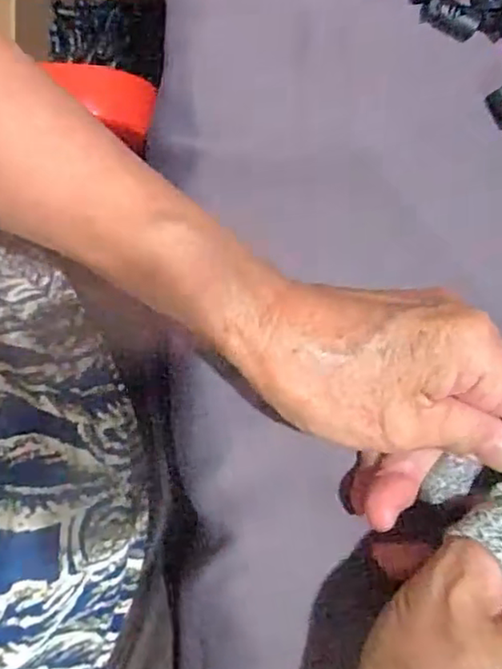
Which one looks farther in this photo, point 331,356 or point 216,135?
point 216,135

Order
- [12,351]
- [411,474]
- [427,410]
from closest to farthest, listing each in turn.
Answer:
1. [427,410]
2. [411,474]
3. [12,351]

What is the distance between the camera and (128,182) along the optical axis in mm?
226

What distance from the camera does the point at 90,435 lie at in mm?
291

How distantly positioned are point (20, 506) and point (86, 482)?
3.6 cm

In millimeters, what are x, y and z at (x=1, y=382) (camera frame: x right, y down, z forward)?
(-102, 19, 262)

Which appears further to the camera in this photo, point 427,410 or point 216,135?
point 216,135

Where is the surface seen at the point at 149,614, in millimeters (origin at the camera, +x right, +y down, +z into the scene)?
(-56, 154, 360)

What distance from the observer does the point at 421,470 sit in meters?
0.241

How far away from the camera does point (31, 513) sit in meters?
0.252

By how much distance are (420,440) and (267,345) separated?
2.56 inches

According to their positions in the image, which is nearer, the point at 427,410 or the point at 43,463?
the point at 427,410

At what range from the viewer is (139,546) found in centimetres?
32.0

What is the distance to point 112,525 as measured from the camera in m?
0.293

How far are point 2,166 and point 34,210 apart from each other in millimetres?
19

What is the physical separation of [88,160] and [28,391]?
0.104 metres

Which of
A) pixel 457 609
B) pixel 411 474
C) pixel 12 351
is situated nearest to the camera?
pixel 457 609

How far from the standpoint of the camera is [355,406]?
0.684 ft

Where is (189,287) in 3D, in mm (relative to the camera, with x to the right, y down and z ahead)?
(-21, -16, 213)

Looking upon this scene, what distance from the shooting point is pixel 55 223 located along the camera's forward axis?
0.230 metres

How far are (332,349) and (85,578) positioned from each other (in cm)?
15.7

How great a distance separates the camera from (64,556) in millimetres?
264

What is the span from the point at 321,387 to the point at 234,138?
0.133 m
